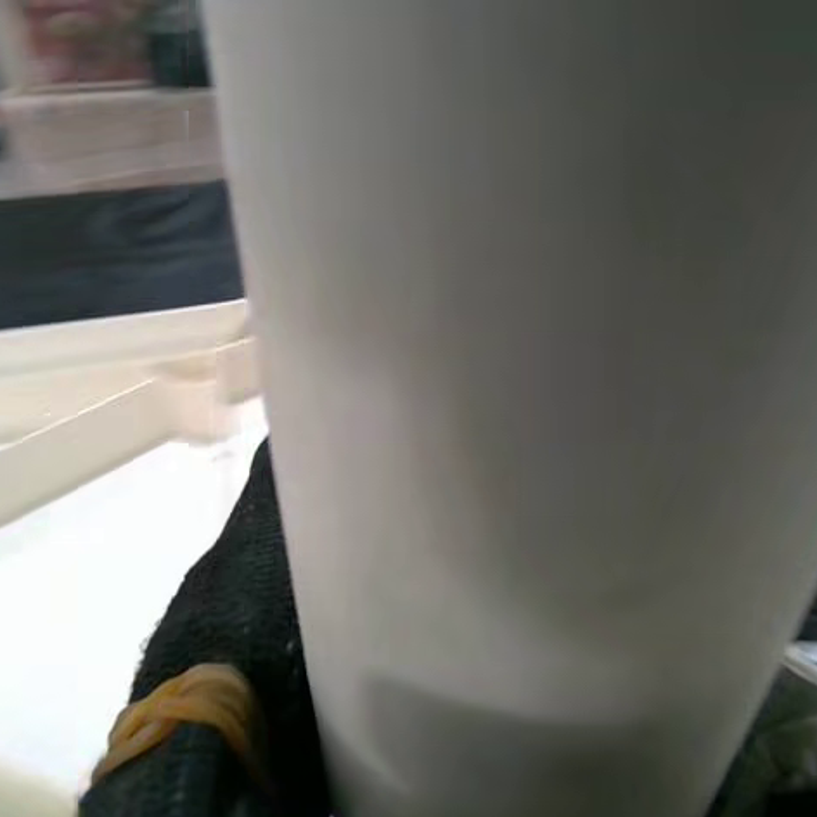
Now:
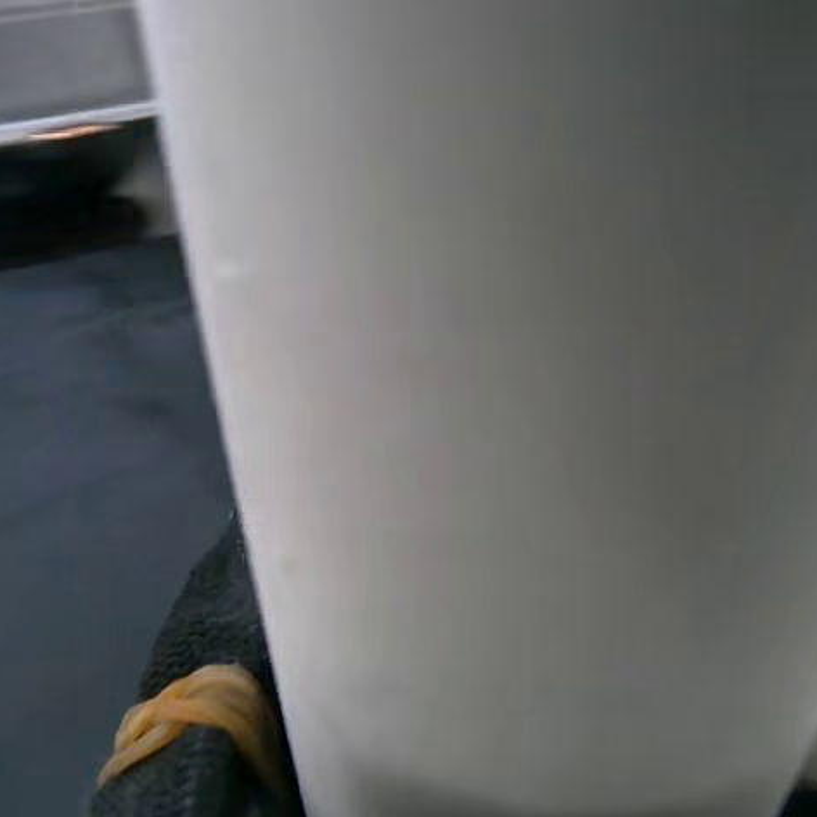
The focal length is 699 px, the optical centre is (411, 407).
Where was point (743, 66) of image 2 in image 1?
out of view
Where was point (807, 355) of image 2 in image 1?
out of view
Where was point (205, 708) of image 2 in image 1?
moved
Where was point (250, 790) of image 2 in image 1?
on the gripper
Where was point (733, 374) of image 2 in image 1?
out of view
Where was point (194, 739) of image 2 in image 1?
on the gripper
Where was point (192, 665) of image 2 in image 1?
on the gripper
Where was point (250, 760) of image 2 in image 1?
on the gripper
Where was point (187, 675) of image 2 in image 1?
on the gripper
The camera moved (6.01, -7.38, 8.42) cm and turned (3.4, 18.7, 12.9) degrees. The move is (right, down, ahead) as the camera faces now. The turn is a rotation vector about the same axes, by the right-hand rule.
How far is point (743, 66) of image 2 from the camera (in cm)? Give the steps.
Same point in image 1: out of view, so can't triangulate
Depth by eye: about 4.0 cm
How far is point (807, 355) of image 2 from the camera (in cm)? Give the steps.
Same point in image 1: out of view, so can't triangulate
Depth by eye: about 4.6 cm
